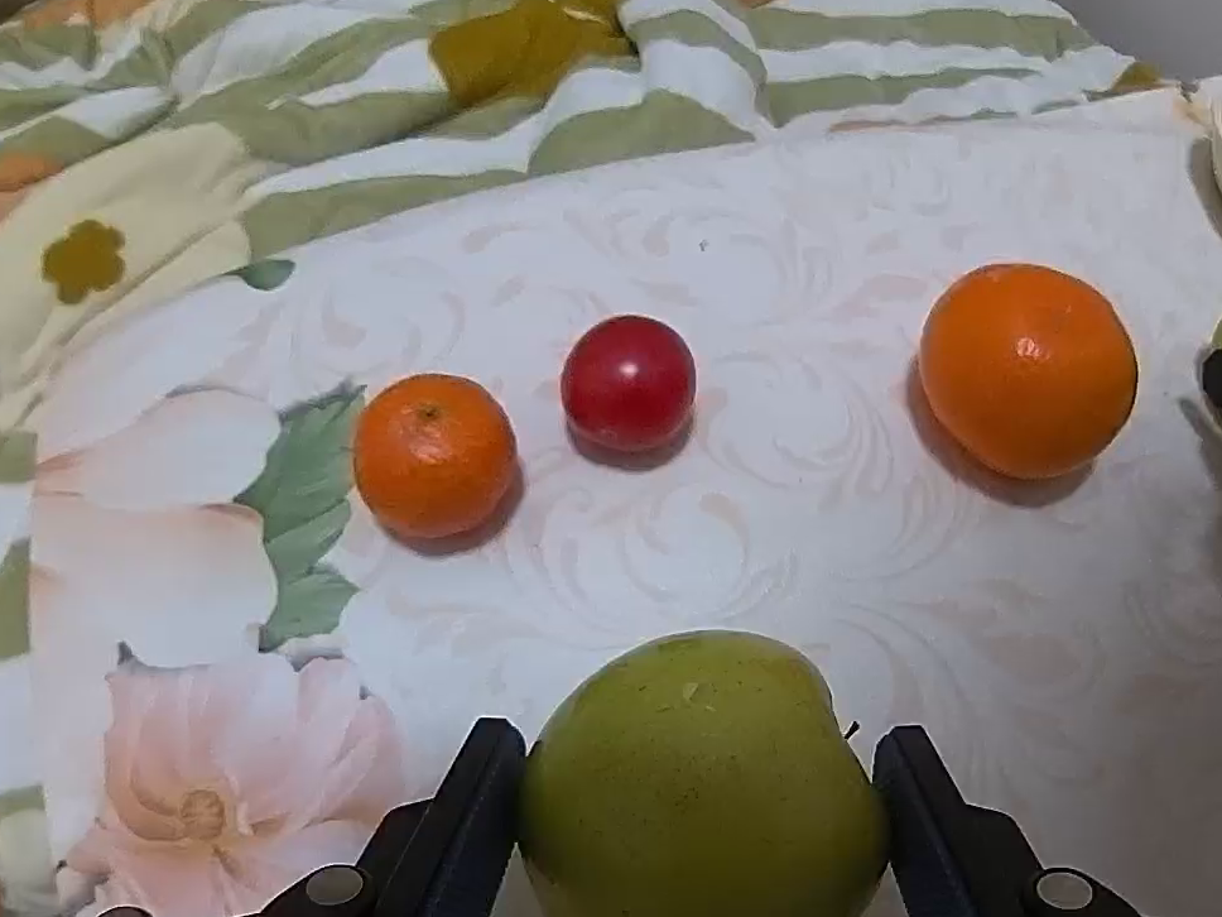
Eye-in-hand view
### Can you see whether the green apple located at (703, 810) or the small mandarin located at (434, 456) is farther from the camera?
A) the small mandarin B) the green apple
A) the small mandarin

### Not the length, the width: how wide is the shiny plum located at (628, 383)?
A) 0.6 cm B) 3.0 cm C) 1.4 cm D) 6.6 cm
B) 3.0 cm

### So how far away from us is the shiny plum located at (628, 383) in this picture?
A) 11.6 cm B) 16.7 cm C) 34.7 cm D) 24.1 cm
B) 16.7 cm

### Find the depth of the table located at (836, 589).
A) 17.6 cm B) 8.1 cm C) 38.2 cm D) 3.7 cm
A) 17.6 cm

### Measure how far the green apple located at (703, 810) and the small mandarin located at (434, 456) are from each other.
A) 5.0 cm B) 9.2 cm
B) 9.2 cm

